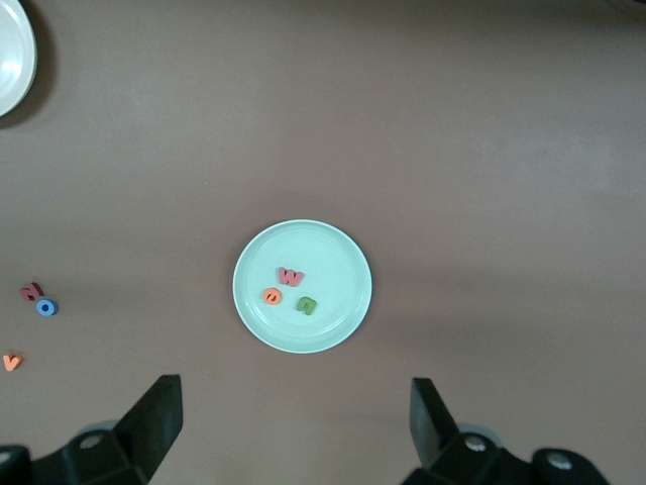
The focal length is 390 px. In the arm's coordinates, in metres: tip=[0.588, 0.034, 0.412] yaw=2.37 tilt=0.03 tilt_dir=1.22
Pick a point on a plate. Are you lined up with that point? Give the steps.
Plate: at (308, 260)
Spot straight below the gripper: (311, 244)
Gap right in the image ≈ -0.005 m
Gap up in the image ≈ -0.023 m
Image right, in the arm's axes = (cos(yaw), sin(yaw)) = (cos(2.37), sin(2.37)) = (-0.717, 0.697)
Image up, in the arm's axes = (-sin(yaw), cos(yaw)) = (-0.697, -0.717)
Move = gap right * image right + gap up * image up = -0.005 * (-0.717, 0.697) + (-0.023) * (-0.697, -0.717) = (0.020, 0.013) m
Goal = tip + move = (0.588, 0.034) + (0.020, 0.013) = (0.608, 0.047) m
Length of the move = sqrt(0.020^2 + 0.013^2) = 0.024 m
Lined up (within 0.02 m)? 0.024 >= 0.02, so no
